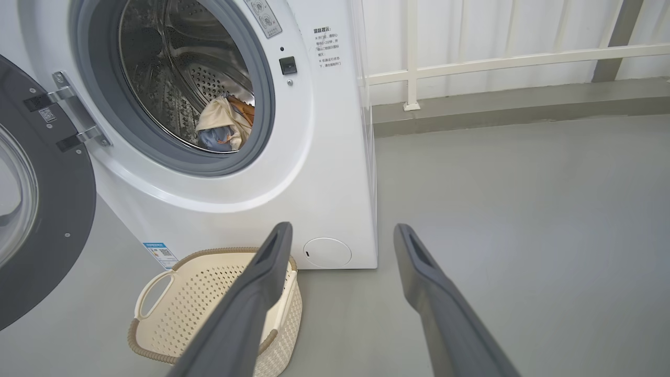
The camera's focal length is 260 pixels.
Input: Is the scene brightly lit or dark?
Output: The scene is brightly lit, with soft, even light.
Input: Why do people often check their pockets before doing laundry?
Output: They want to avoid washing things like tissues, coins or keys by mistake.
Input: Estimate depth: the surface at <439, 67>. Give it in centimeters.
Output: 103.8
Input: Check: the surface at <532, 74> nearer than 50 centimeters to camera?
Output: no
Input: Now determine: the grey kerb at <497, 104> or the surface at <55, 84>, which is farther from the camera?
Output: grey kerb at <497, 104>
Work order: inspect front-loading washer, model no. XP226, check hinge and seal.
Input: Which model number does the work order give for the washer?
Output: XP226
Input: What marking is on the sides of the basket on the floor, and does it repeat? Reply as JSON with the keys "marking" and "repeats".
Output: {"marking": "small holes", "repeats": true}
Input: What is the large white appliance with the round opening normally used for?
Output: Washing clothes
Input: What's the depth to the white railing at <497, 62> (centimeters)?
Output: 102.7
